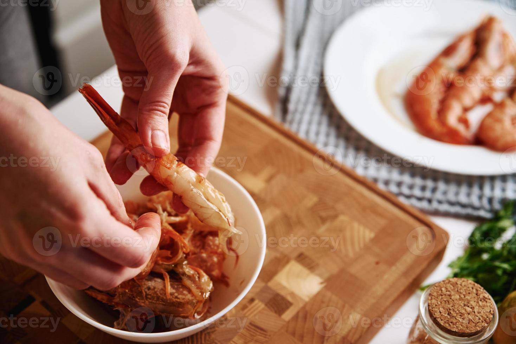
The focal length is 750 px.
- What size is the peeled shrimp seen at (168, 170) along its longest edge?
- about 12.4 cm
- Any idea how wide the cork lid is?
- about 3.8 cm
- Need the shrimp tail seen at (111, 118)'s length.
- about 4.9 cm
